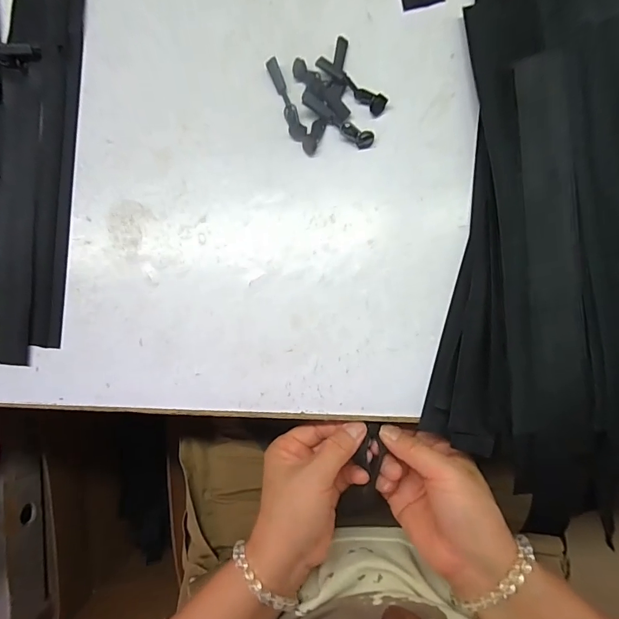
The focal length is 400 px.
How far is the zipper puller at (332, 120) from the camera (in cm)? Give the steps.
Opposite edges: (302, 99), (372, 145)
Physical span ≈ 6.3 cm
Span in pixels = √((372 - 302)² + (145 - 99)²) = 84 px
Depth = focal length × physical span / span in pixels = 400 × 6.3 / 84 = 30.0 cm
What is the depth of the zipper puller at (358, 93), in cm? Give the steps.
Opposite edges: (316, 60), (384, 110)
Physical span ≈ 6.3 cm
Span in pixels = √((384 - 316)² + (110 - 60)²) = 84 px
Depth = focal length × physical span / span in pixels = 400 × 6.3 / 84 = 30.0 cm
